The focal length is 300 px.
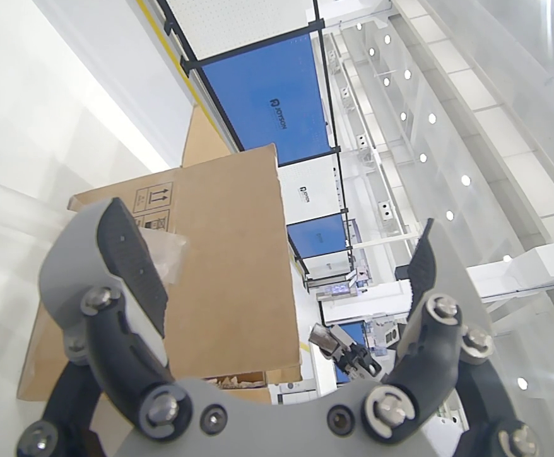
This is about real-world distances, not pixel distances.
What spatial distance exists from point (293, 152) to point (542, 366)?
5340 millimetres

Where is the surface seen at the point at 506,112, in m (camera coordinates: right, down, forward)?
(3.920, -1.975, 4.838)

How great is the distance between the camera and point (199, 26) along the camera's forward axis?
2.096 metres

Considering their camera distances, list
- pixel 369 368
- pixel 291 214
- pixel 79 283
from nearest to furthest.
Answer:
pixel 79 283, pixel 369 368, pixel 291 214

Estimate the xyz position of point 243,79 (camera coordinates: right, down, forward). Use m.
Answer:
(-0.282, -1.271, 2.488)

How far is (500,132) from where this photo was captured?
15.645 feet

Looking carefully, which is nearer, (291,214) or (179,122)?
(179,122)

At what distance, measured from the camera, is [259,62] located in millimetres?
2358

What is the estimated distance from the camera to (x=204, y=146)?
0.409 meters

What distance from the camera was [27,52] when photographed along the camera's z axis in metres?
0.350

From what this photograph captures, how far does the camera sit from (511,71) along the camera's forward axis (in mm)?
4543

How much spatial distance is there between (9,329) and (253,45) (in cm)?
247.8

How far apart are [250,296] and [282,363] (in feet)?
0.196

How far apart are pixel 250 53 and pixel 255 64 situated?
0.099 metres

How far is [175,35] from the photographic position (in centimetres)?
219.5

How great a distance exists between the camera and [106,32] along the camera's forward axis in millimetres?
1470
